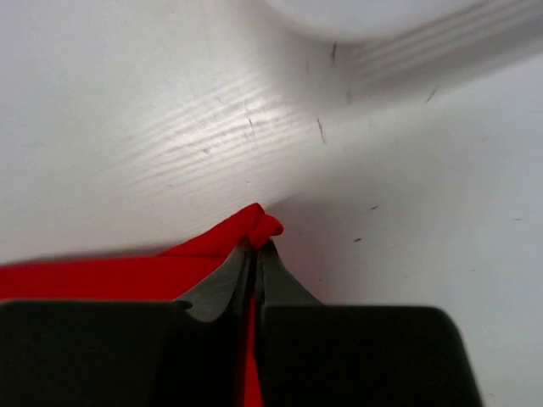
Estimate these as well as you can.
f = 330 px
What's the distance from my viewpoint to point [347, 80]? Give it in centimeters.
18.8 cm
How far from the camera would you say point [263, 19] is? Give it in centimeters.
18.4 cm
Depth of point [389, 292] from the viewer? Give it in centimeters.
20.9 cm
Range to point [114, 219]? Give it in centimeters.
20.9 cm
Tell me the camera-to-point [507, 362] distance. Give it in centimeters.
21.4 cm
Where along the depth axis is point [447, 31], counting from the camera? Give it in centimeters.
18.0 cm
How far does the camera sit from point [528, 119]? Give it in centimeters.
18.7 cm
